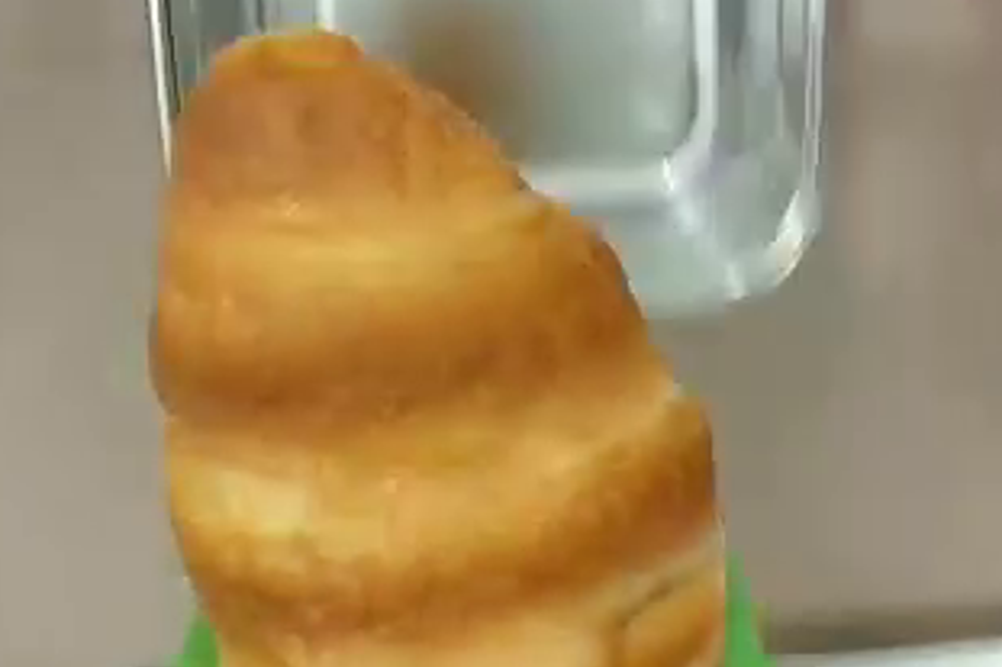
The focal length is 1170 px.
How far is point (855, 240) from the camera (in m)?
0.28
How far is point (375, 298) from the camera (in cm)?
9.8
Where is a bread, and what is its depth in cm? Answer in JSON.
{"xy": [443, 501], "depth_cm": 9.8}
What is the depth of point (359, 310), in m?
0.10
